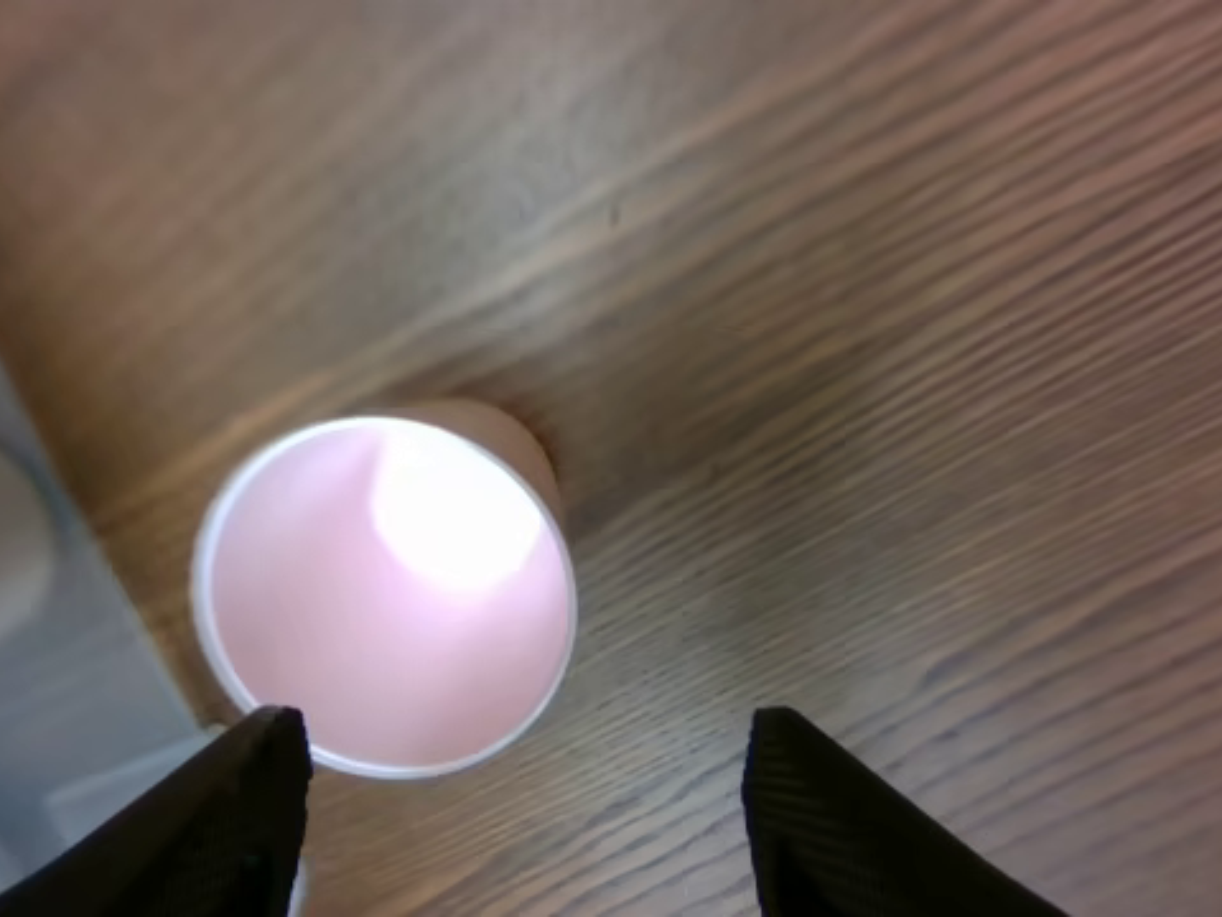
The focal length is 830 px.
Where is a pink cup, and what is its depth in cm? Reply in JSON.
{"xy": [380, 564], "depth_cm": 23.0}
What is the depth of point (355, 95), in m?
0.224
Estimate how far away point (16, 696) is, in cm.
28.1
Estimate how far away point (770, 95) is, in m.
0.211
